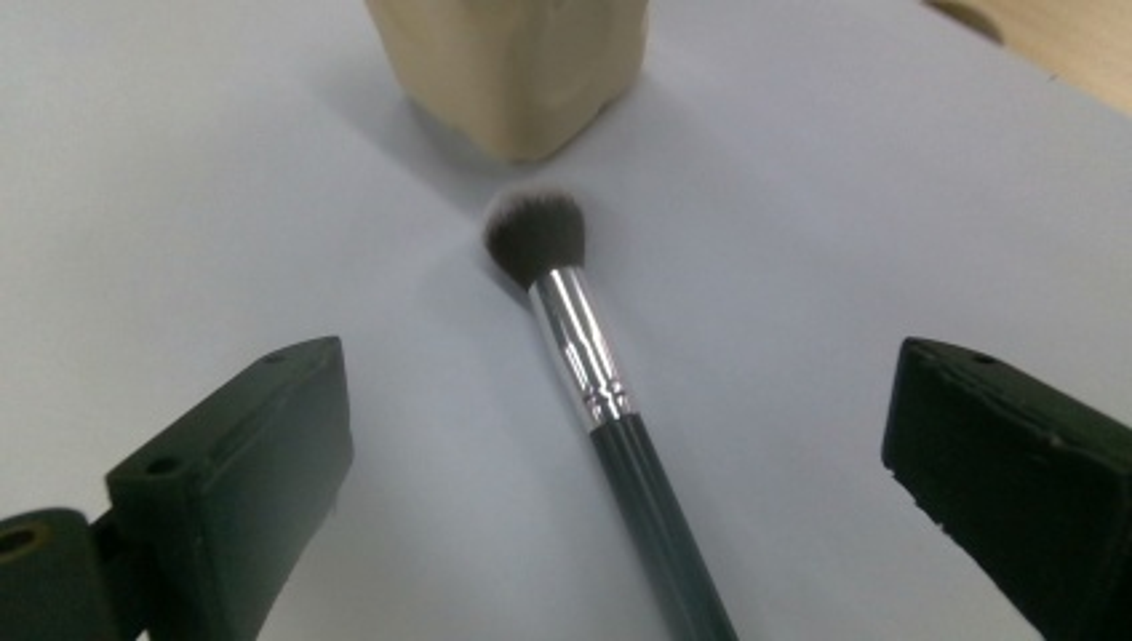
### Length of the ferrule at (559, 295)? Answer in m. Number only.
0.050

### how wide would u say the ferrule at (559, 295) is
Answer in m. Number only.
0.015

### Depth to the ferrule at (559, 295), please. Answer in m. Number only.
0.182

